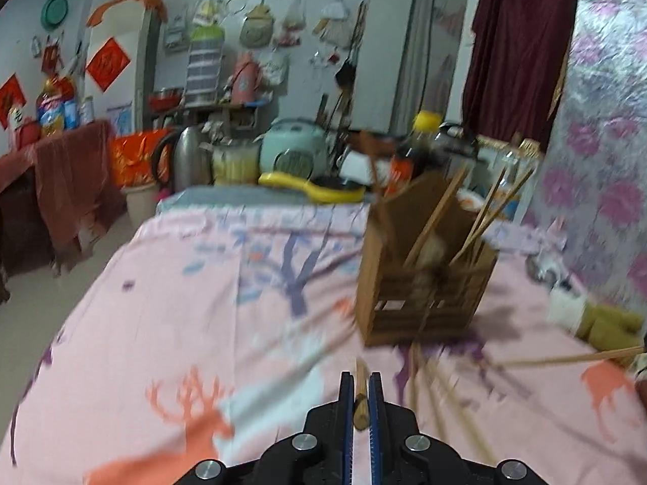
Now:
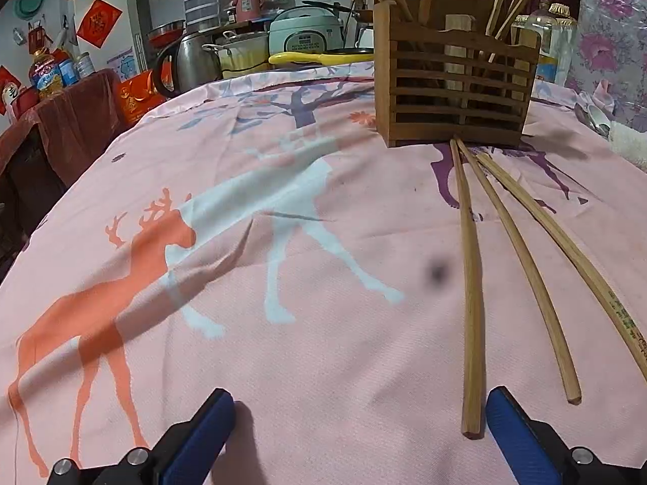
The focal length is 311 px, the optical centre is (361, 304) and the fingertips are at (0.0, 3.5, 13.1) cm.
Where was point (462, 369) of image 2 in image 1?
out of view
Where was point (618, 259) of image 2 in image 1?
[519, 442]
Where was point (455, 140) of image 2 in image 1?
[414, 344]
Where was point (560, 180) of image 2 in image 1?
[488, 378]
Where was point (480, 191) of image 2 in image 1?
[425, 399]
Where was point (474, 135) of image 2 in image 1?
[430, 336]
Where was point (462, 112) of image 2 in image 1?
[422, 322]
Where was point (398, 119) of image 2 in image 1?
[374, 329]
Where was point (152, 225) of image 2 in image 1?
[196, 411]
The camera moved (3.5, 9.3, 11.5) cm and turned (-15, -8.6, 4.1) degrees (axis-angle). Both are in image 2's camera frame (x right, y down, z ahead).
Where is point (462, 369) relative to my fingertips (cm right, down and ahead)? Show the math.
Match in image 1: out of view, so can't triangulate
Estimated depth ≈ 12.0 cm
Right of the camera ≈ 4.1 cm
Down from the camera ≈ 2.6 cm
From the fingertips = (right, down, depth) − fingertips = (4.1, 2.6, 12.0) − (0.0, 3.5, 13.1) = (4.1, -0.9, -1.1) cm
Between the fingers? maybe
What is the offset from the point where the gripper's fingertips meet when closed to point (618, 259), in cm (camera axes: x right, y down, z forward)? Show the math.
Match in image 1: (519, 442)
Lens distortion: too large to triangulate
Estimated depth ≈ 16.0 cm
Right of the camera ≈ 18.0 cm
Down from the camera ≈ -3.1 cm
From the fingertips = (right, down, depth) − fingertips = (18.0, -3.1, 16.0) − (0.0, 3.5, 13.1) = (18.0, -6.6, 2.9) cm
Between the fingers? no
